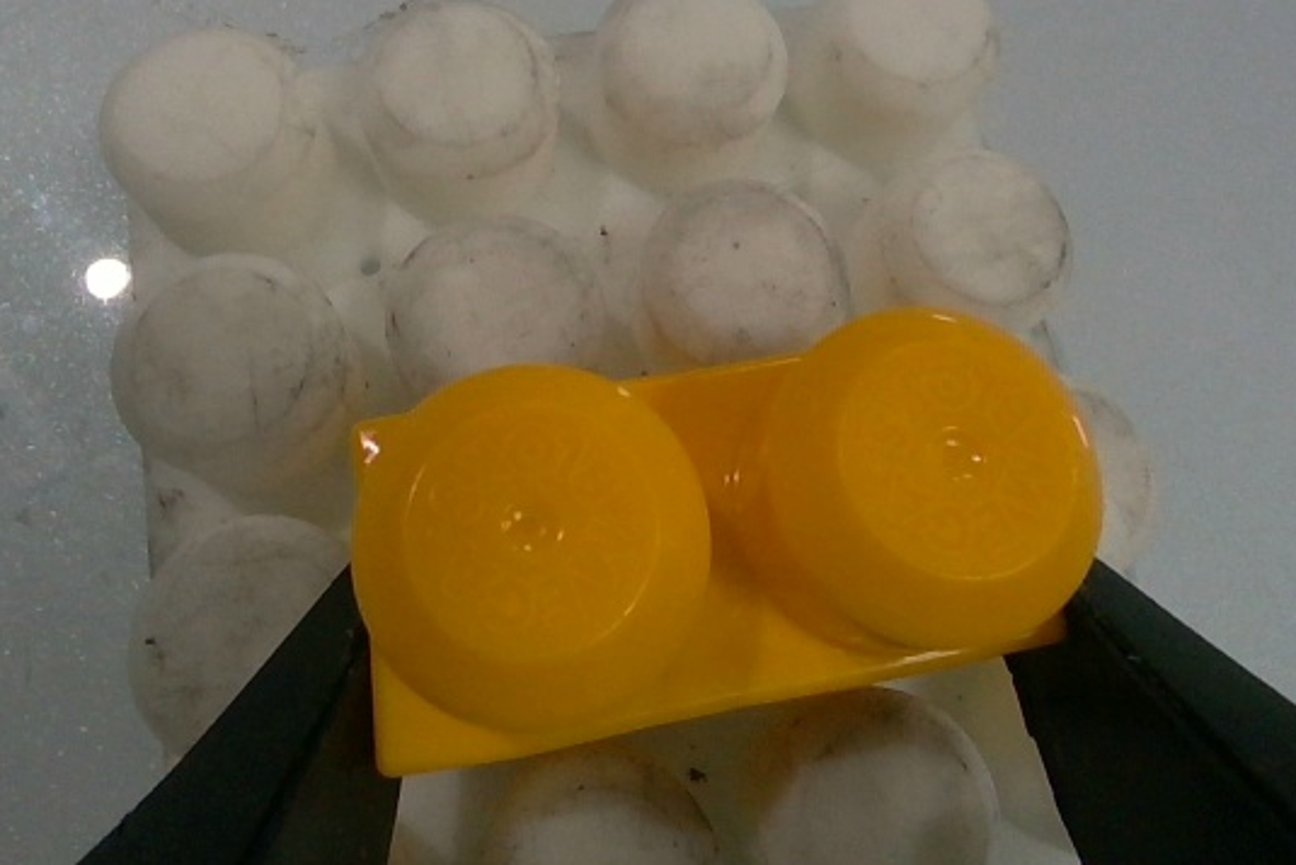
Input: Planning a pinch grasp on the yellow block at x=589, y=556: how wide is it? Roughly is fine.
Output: 0.03 m
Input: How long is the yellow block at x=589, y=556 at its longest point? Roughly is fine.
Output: 0.06 m
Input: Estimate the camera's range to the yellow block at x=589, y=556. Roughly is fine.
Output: 0.07 m
